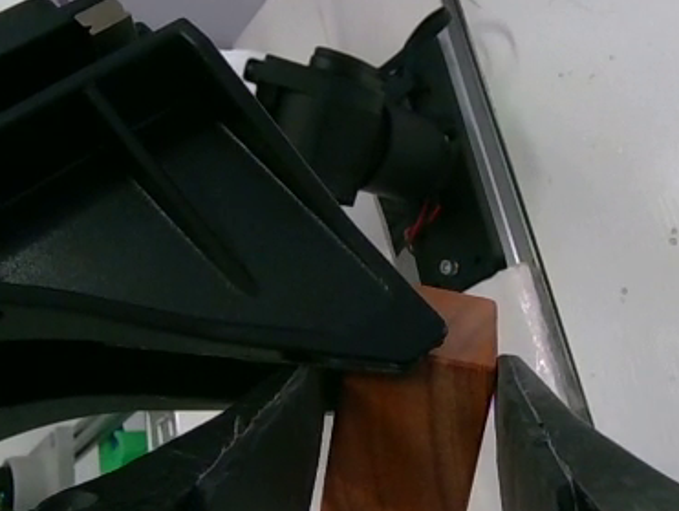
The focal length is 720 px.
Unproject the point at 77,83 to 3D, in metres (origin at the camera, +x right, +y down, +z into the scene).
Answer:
(-0.046, -0.030, 0.135)

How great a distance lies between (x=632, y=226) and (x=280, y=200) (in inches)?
11.65

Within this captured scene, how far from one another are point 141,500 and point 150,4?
738 mm

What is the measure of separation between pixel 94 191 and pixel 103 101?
0.017m

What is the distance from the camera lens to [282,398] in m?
0.116

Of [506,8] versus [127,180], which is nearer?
[127,180]

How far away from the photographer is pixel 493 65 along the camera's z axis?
48.9 centimetres

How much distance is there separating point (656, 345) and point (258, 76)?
26.1 centimetres

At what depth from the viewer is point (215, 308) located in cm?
13.2

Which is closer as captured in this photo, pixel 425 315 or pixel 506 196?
pixel 425 315

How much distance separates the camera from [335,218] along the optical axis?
5.51 inches

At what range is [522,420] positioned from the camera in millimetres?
103

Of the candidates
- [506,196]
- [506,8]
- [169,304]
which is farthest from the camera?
[506,8]

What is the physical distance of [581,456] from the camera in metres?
0.087

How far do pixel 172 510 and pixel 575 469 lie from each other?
45mm

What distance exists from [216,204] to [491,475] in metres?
0.353

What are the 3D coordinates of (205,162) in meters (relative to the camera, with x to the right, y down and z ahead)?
(-0.026, -0.018, 0.146)

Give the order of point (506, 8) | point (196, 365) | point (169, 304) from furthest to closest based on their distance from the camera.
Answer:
1. point (506, 8)
2. point (196, 365)
3. point (169, 304)

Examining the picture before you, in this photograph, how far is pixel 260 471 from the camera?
0.098 m

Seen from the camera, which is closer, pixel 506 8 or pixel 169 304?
pixel 169 304

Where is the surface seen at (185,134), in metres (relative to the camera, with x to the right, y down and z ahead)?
(-0.030, -0.024, 0.149)

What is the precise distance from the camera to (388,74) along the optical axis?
55.4 cm

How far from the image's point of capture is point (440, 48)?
1.680 feet
